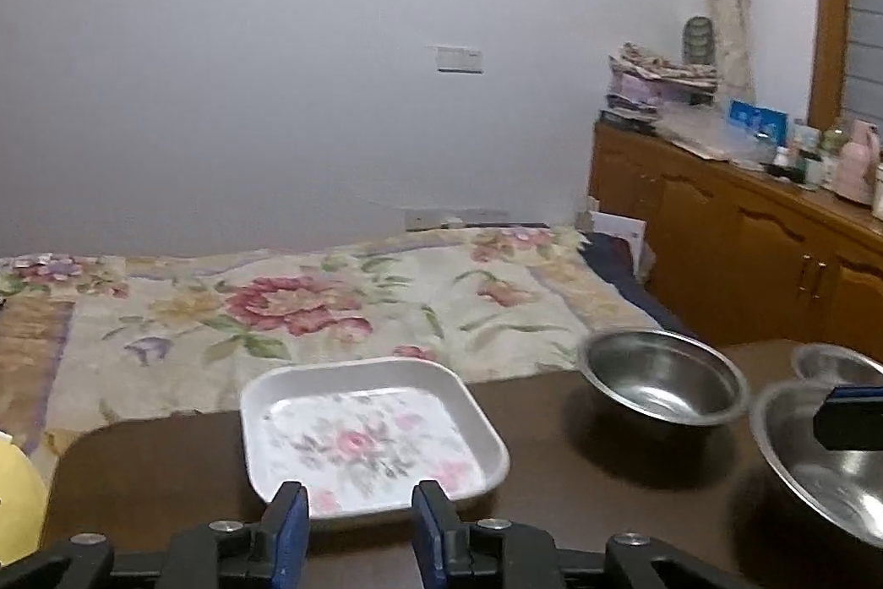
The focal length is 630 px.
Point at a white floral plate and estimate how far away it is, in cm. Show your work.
Position in the image: (373, 433)
Edge pixels: (243, 453), (494, 427)
Apparent size = sqrt((494 - 243)**2 + (453 - 427)**2) = 252 px
Actual size ~ 14.9 cm
Depth = focal length * actual size / apparent size = 630 * 14.9 / 252 = 37.2 cm
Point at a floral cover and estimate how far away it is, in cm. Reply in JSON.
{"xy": [318, 305], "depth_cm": 116.7}
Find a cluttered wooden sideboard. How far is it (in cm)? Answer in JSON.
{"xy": [783, 238], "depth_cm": 137.0}
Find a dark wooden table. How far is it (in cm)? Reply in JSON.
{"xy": [157, 466], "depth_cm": 36.4}
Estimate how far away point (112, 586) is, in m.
0.088
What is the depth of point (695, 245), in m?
1.735
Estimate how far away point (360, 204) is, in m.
2.123
